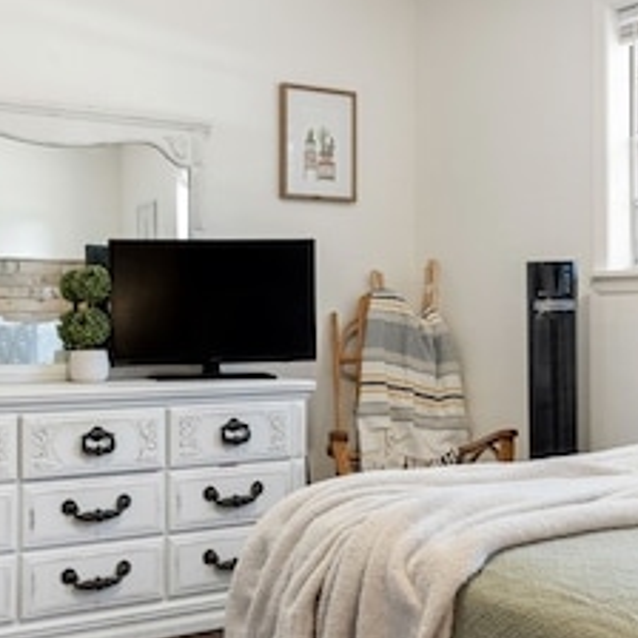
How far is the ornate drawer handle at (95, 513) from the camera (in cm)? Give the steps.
Edge pixels: (60, 511), (131, 504)
Real span ≈ 22.6 cm
Span in pixels = √((131 - 60)² + (511 - 504)²) = 71 px
Focal length ≈ 970 px
Depth = focal length · real span / span in pixels = 970 · 22.6 / 71 = 308.8 cm
